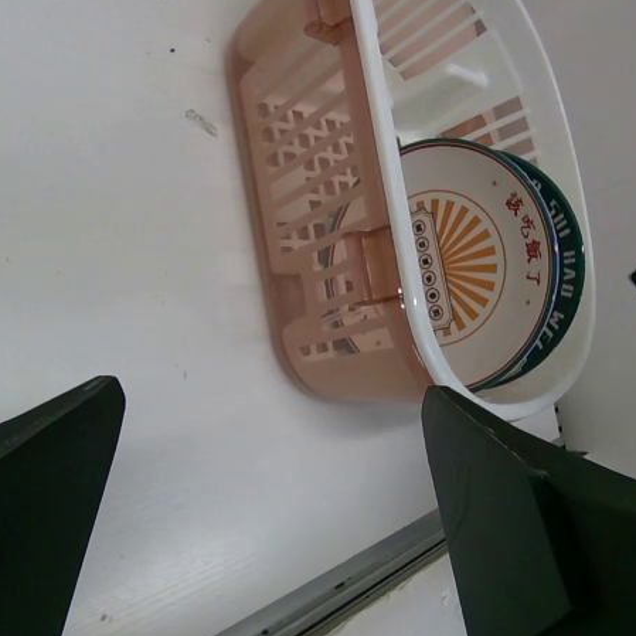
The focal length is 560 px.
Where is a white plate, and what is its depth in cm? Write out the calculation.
Pixel: (485, 238)
Edges: (465, 141), (510, 369)
Size in pixels = √((510 − 465)² + (369 − 141)²) = 232 px
Actual size ≈ 16.6 cm
Depth = focal length × actual size / size in pixels = 560 × 16.6 / 232 = 40.1 cm
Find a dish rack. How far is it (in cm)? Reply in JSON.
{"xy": [353, 72], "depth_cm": 34.4}
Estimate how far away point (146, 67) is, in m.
0.422
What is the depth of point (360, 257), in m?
0.334
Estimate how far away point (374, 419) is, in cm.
53.5
